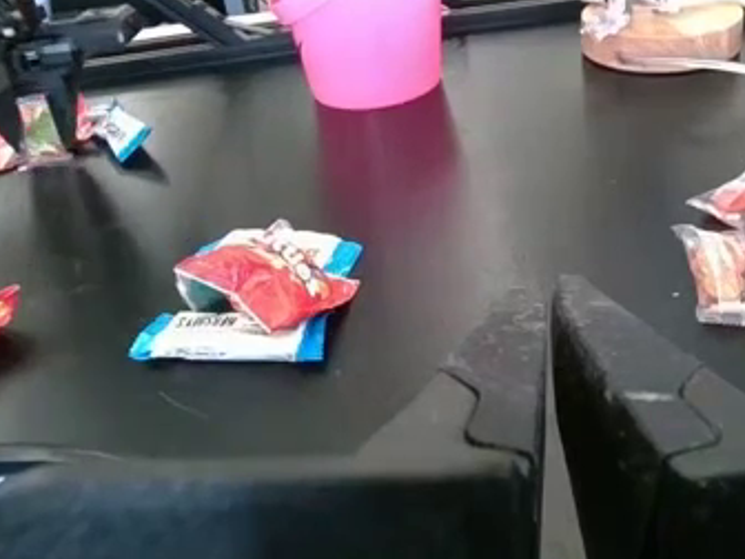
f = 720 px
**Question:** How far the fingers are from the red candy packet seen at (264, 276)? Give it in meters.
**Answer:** roughly 0.259 metres

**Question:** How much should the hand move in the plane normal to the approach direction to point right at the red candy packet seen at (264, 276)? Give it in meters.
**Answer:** left 0.109 metres; down 0.100 metres

